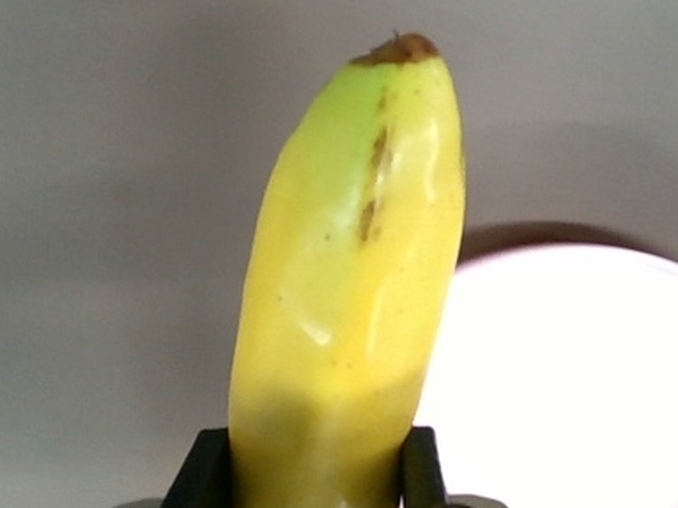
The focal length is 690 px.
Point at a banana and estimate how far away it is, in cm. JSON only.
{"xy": [358, 236], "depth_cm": 11.8}
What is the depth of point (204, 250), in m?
0.28
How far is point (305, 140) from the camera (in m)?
0.12
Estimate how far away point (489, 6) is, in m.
0.24
